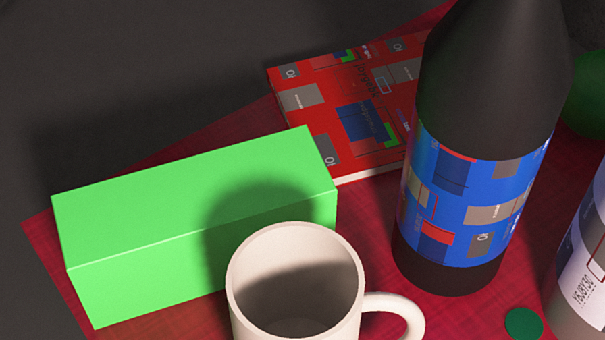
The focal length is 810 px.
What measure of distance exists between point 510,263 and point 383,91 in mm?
166

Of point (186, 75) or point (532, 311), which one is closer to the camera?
point (532, 311)

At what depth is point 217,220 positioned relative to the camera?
47.8 centimetres

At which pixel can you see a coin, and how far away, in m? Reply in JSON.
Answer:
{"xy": [523, 324], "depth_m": 0.521}

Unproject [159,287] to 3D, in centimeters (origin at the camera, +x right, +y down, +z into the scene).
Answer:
(-9.0, 7.4, 50.7)

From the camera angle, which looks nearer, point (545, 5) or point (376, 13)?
point (545, 5)

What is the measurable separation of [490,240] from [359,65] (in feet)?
0.703

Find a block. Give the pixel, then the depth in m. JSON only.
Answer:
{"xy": [186, 222], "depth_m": 0.477}

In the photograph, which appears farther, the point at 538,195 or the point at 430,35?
the point at 538,195

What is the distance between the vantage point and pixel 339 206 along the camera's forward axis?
22.76 inches

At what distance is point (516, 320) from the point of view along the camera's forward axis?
1.715 ft

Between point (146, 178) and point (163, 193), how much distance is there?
0.054 feet

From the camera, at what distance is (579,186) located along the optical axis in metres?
0.589

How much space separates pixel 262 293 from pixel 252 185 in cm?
6.5

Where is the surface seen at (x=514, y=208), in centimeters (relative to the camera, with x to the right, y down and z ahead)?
(12.2, 2.2, 46.4)

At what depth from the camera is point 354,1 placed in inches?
27.85

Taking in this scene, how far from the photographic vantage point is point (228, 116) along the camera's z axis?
62.8cm

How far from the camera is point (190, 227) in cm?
47.5

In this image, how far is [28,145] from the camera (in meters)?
0.612
